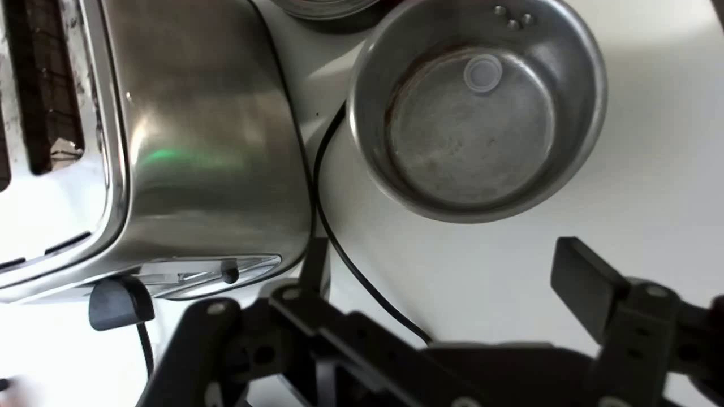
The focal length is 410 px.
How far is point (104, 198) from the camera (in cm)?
19.5
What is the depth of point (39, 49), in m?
0.234
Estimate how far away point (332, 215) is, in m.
0.356
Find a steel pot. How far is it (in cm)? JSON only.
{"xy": [475, 211], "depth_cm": 26.7}
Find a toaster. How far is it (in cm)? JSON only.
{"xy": [209, 146], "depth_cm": 23.9}
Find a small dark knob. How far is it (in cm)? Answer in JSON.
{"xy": [230, 272], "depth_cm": 31.0}
